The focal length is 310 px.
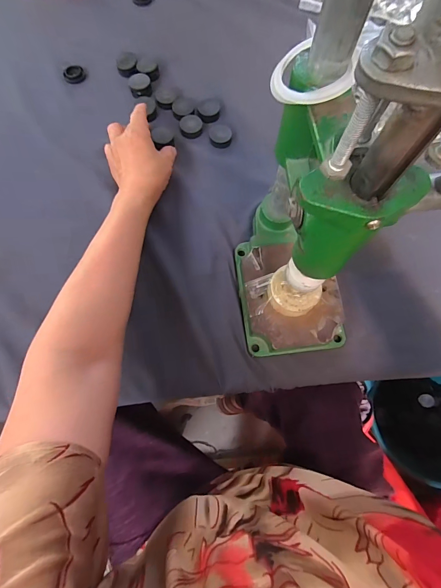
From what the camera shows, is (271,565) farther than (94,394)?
No

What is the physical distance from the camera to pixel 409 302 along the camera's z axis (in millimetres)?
392

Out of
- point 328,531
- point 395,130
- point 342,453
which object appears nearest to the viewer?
point 395,130

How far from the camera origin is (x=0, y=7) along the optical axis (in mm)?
525

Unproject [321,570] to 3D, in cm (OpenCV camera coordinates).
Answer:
(6.7, 18.2, 20.2)

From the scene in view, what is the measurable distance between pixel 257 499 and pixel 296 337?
17.3 centimetres

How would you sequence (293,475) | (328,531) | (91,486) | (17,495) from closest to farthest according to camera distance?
(17,495) < (91,486) < (328,531) < (293,475)

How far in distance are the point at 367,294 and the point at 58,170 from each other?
1.540ft

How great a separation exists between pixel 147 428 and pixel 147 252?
0.848 feet

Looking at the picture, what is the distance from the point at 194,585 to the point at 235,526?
0.054 metres

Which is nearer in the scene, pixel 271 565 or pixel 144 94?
pixel 271 565

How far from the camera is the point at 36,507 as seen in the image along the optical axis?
16.8cm

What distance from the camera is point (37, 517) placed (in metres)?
0.165

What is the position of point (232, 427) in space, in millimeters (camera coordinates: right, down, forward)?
(31, 342, 789)

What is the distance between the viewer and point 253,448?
0.767 metres

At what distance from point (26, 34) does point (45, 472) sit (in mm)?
651

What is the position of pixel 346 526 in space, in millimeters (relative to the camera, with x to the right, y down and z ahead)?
(101, 187, 248)

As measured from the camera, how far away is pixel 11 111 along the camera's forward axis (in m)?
0.453

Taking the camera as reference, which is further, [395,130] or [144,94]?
[144,94]

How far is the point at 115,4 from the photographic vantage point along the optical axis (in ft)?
1.751

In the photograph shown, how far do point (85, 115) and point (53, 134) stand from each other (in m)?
0.057

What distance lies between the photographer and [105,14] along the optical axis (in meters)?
0.524

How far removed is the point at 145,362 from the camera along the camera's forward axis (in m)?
0.364
